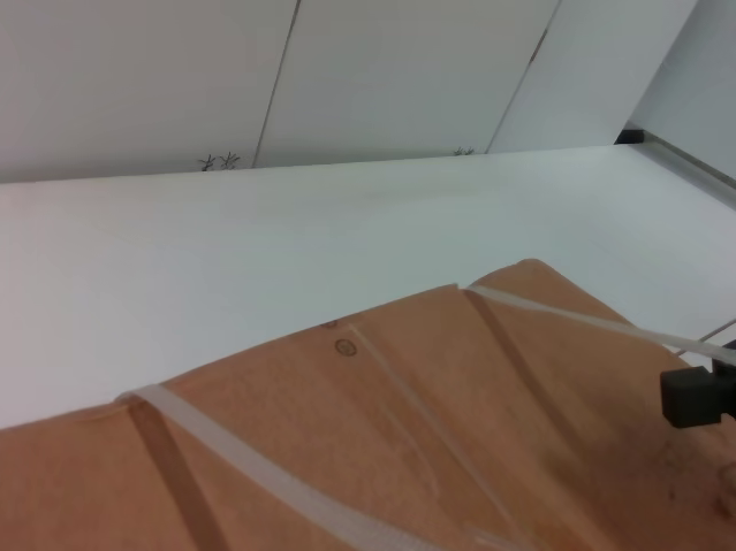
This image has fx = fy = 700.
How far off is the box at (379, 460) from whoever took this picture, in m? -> Around 0.357 meters
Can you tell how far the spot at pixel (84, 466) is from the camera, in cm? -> Around 30.5 centimeters
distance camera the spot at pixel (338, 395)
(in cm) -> Around 38.5 centimeters
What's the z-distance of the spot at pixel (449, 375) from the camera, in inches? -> Around 17.0 inches
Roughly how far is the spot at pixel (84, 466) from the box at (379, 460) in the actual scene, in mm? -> Around 139 millimeters
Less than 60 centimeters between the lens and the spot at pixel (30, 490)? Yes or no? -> Yes
